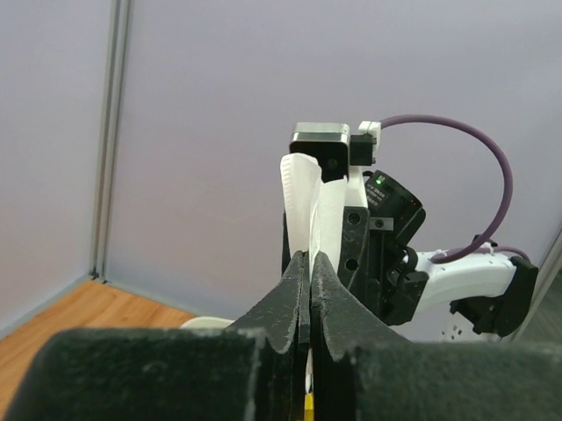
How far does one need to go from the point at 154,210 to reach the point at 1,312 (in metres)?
0.356

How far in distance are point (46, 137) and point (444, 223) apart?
0.812 m

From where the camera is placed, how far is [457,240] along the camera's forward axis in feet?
2.639

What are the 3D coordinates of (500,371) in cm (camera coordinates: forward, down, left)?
(3.0, 1.3, -1.8)

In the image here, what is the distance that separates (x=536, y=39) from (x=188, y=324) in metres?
0.875

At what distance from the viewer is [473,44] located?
69.1cm

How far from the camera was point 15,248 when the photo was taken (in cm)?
75.4

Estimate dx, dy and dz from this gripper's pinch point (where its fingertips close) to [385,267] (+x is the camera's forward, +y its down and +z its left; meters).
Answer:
(0.204, 0.035, -0.088)

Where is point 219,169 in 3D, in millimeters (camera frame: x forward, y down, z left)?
(887, -93, 138)

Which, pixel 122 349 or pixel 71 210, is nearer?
pixel 122 349

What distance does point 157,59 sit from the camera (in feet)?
2.759

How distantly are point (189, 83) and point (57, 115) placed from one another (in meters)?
0.259

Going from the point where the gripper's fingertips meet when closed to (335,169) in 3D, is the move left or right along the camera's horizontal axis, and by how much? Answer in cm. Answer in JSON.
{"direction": "right", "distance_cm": 2.8}

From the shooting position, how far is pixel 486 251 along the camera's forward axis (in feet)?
1.629

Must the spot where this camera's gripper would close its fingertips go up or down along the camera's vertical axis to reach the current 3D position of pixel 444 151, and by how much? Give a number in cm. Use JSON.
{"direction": "up", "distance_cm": 14.1}

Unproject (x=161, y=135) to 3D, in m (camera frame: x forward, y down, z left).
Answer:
(0.893, -0.171, 0.271)

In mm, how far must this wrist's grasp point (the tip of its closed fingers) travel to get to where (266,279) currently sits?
815

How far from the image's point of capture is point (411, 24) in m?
0.708

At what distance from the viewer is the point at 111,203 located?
974 millimetres

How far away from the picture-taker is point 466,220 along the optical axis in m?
0.787

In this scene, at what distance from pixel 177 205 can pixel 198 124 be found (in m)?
0.206

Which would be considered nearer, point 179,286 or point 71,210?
point 71,210

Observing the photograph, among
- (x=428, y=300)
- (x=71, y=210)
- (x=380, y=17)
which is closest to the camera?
(x=428, y=300)

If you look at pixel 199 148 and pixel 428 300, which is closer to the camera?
pixel 428 300

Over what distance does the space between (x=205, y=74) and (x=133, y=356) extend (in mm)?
864

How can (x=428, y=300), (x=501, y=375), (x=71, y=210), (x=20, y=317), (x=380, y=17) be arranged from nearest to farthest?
1. (x=501, y=375)
2. (x=428, y=300)
3. (x=380, y=17)
4. (x=20, y=317)
5. (x=71, y=210)

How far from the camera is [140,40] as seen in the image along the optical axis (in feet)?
2.748
